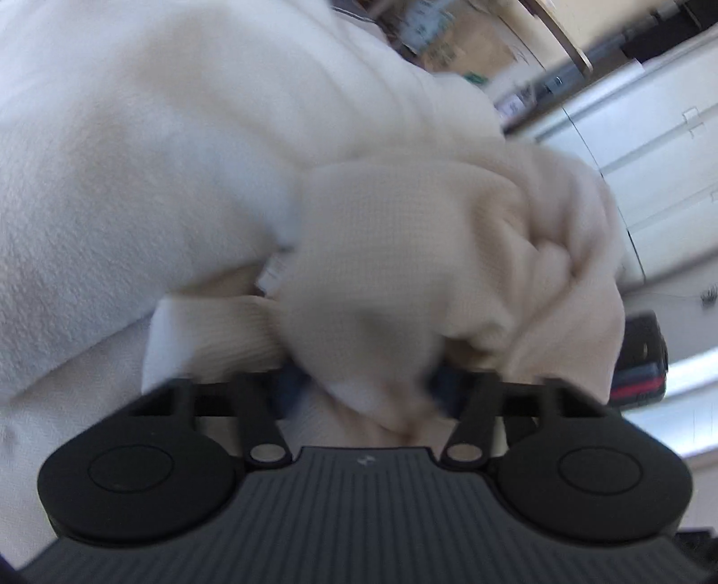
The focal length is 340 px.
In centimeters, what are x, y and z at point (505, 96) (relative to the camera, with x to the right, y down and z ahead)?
(67.9, -90.1, 131.4)

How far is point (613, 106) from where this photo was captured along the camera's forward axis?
1004mm

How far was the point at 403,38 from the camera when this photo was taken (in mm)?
1091

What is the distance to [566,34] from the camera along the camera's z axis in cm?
99.0

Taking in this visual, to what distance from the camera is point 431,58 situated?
1057 millimetres

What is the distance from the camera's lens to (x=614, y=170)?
117.7 centimetres

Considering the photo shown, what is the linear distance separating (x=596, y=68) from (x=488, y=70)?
0.643 meters

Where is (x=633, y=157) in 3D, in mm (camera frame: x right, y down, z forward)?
(1250, -590, 1082)

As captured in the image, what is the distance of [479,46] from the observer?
90.9cm

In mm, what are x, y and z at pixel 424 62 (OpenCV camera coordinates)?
(238, -869, 1087)

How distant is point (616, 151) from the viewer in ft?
3.677

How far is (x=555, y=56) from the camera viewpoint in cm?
108.7

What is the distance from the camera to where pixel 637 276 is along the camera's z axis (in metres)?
1.405
